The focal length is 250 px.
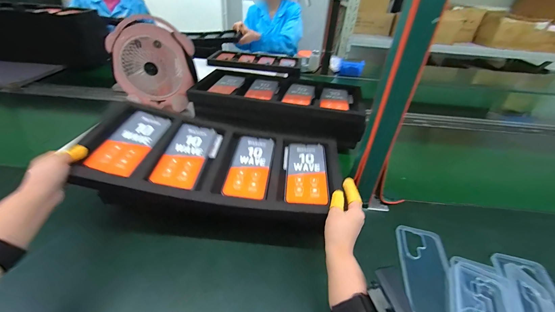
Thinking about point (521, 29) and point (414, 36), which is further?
point (521, 29)

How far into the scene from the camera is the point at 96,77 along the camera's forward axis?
1.24m

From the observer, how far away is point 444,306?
39.8 centimetres

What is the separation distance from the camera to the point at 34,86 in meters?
1.02

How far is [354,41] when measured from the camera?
80.14 inches

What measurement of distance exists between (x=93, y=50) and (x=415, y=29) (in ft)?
6.71

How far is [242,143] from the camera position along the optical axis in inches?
21.53

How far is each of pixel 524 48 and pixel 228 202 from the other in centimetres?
281.8

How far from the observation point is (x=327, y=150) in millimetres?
541

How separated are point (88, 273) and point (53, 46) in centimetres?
171.3

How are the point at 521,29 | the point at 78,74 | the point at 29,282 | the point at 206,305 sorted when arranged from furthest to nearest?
the point at 521,29 > the point at 78,74 > the point at 29,282 > the point at 206,305

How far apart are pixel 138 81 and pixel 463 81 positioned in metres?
2.22

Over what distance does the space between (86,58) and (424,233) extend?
7.154 feet

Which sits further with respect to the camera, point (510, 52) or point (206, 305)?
point (510, 52)

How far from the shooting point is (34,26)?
4.420 feet

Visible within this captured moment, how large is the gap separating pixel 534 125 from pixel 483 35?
5.272 ft

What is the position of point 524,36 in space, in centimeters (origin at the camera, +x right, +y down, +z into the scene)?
(193.7, -93.6, 195.1)

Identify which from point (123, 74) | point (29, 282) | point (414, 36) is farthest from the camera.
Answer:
point (123, 74)

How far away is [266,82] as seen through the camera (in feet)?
2.60

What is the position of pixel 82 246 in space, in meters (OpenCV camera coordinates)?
(-0.389, 0.181, 0.497)

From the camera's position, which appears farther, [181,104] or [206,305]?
[181,104]

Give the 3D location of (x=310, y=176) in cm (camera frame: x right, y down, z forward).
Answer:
(6.5, 3.9, 48.5)

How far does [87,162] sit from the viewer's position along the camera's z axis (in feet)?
1.40
